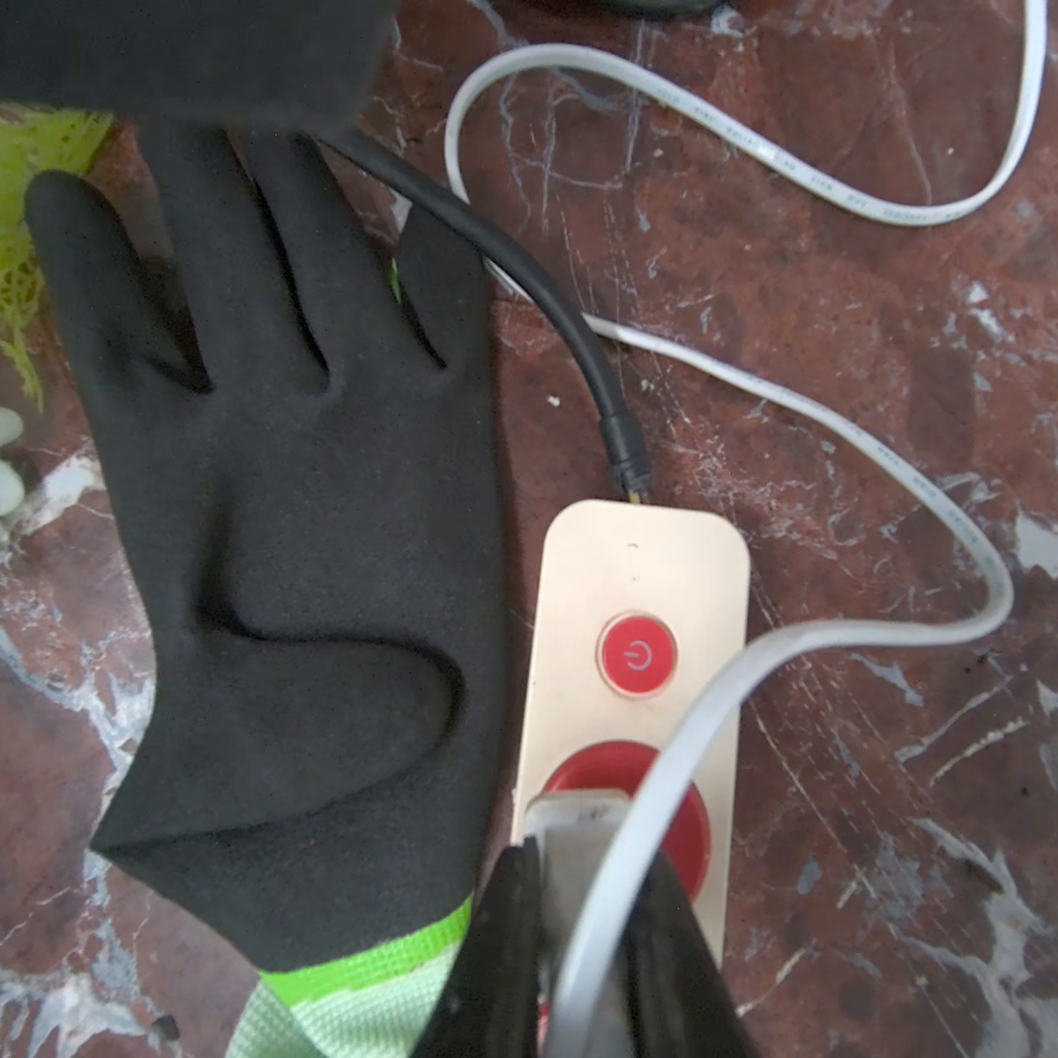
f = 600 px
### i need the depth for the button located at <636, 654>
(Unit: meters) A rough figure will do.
0.13 m.

